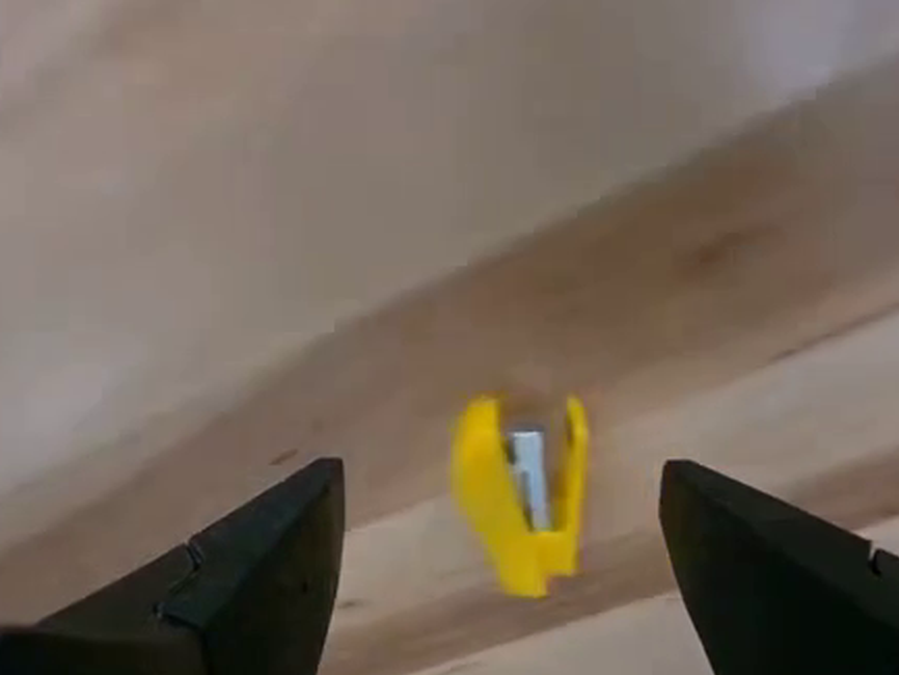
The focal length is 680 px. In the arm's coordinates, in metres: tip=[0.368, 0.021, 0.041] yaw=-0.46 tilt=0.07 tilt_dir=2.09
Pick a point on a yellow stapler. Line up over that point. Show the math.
Yellow stapler: pixel (522, 495)
Spot straight below the gripper: (496, 432)
Error right in the picture ≈ 0.007 m
Error up in the picture ≈ -0.013 m
Picture right, in the arm's axes = (cos(yaw), sin(yaw)) = (cos(-0.46), sin(-0.46)) = (0.896, -0.444)
Picture up, in the arm's axes = (-sin(yaw), cos(yaw)) = (0.444, 0.896)
Move = error right × picture right + error up × picture up = 0.007 × (0.896, -0.444) + (-0.013) × (0.444, 0.896) = (0.001, -0.015) m
Target = tip + move = (0.368, 0.021) + (0.001, -0.015) = (0.369, 0.006) m
Distance to move = √(0.001² + (-0.015)²) = 0.015 m
Lined up to begin with (within 0.02 m)? 0.015 < 0.02, so yes
